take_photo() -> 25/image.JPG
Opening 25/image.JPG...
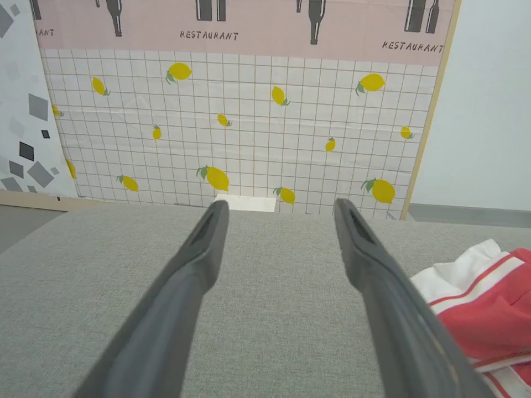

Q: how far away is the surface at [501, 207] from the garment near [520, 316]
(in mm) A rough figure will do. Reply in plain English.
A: The straight-line distance between the garment near [520, 316] and the surface at [501, 207] is 1273 millimetres.
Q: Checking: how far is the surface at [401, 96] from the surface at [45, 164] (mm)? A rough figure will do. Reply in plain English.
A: A straight line from the surface at [401, 96] to the surface at [45, 164] would be 1285 millimetres long.
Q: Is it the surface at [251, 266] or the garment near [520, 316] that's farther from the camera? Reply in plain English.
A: Comparing how far the surface at [251, 266] and the garment near [520, 316] are from the camera, the farther is the surface at [251, 266].
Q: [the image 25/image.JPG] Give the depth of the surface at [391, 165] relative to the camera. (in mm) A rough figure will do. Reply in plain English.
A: The distance from the camera to the surface at [391, 165] is 896 millimetres.
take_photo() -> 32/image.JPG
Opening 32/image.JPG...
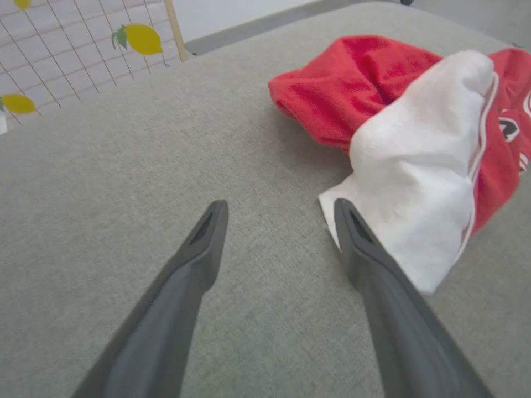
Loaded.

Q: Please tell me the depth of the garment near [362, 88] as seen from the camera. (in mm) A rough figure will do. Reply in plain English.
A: The camera's distance to the garment near [362, 88] comes out to 180 millimetres.
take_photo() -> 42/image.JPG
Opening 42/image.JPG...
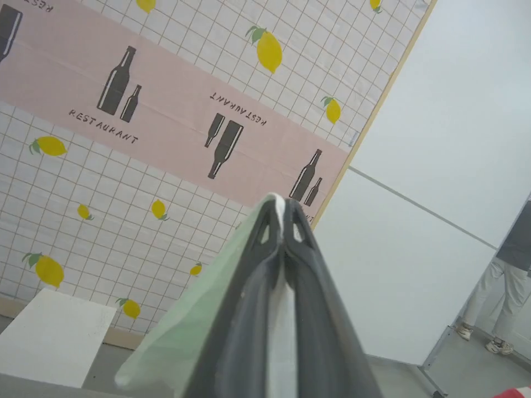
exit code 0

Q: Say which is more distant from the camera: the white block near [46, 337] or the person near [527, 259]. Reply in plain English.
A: Of the white block near [46, 337] and the person near [527, 259], the camera is farther from the person.
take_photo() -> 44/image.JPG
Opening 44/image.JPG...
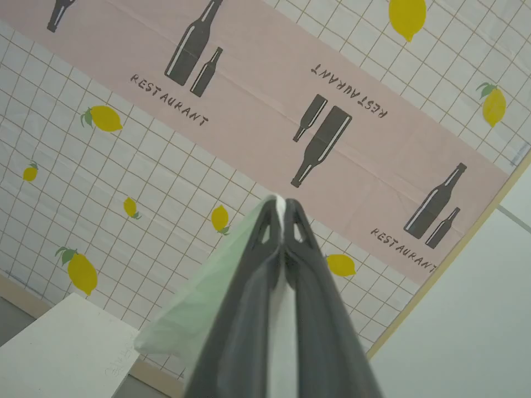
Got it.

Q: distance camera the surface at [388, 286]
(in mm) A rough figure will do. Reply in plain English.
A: Measured from the camera, the surface at [388, 286] is 610 millimetres away.
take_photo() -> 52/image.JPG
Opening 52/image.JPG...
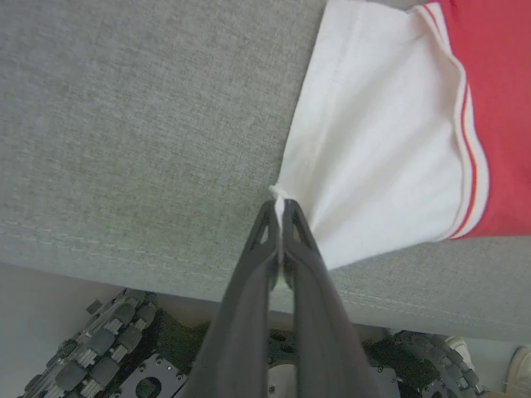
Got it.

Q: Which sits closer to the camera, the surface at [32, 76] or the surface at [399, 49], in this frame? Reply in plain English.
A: Between the surface at [32, 76] and the surface at [399, 49], the one more in the foreground is the surface at [32, 76].
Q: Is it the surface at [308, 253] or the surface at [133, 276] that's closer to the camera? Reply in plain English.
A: Of the two, the surface at [308, 253] and the surface at [133, 276], the one nearest the camera is the surface at [308, 253].
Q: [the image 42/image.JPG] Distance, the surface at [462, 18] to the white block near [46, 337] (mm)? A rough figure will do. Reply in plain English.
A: The direct distance between the surface at [462, 18] and the white block near [46, 337] works out to 1761 millimetres.
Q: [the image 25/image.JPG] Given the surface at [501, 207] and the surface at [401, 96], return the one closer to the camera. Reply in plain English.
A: When the surface at [501, 207] and the surface at [401, 96] are compared by distance to the camera, the closer is the surface at [401, 96].
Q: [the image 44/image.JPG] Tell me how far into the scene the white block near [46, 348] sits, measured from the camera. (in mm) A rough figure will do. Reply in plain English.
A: The picture puts the white block near [46, 348] at a depth of 520 millimetres.
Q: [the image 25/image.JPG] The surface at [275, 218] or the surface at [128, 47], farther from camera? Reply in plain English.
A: Looking at the surface at [275, 218] and the surface at [128, 47], the one further back is the surface at [128, 47].
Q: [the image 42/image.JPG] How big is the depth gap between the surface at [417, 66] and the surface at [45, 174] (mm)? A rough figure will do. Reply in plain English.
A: How much farther the surface at [417, 66] is than the surface at [45, 174] from the camera: 325 millimetres.
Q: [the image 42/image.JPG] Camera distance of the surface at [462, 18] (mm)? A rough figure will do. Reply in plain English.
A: From where the picture was taken, the surface at [462, 18] is about 1016 millimetres away.
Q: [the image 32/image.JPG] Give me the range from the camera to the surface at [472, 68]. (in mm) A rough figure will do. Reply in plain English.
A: In camera coordinates, the surface at [472, 68] has a depth of 135 millimetres.
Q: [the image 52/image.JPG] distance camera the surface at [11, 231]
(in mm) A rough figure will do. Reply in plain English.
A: Seen from the camera, the surface at [11, 231] lies at a depth of 110 millimetres.
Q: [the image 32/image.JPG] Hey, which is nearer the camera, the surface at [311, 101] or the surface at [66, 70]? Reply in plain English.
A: For the surface at [311, 101] versus the surface at [66, 70], closer to the camera is the surface at [311, 101].
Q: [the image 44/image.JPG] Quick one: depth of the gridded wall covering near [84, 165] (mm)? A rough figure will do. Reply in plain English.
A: Along the camera's viewing axis, the gridded wall covering near [84, 165] is 580 millimetres out.
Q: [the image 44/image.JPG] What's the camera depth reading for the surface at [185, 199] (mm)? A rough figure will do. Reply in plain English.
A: The camera sees the surface at [185, 199] at a depth of 586 millimetres.
